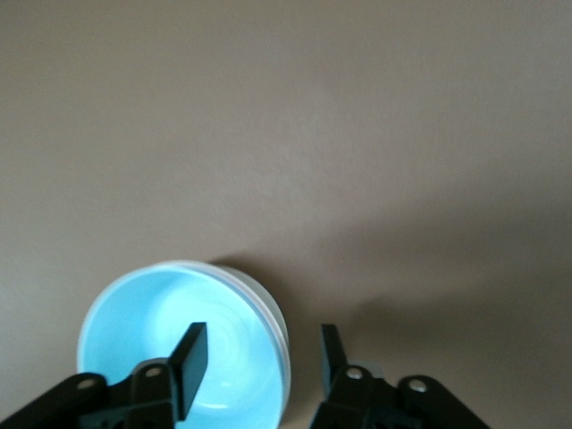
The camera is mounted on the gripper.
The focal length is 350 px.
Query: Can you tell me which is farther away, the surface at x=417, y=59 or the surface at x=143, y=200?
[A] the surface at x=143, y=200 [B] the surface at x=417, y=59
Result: [A]
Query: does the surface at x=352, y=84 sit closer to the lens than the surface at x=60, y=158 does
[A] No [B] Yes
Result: [B]
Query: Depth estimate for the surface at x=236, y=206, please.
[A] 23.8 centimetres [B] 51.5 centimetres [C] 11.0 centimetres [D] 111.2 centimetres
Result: [A]
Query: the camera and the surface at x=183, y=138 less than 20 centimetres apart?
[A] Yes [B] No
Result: [B]
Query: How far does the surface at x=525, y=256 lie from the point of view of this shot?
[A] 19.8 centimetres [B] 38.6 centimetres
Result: [A]
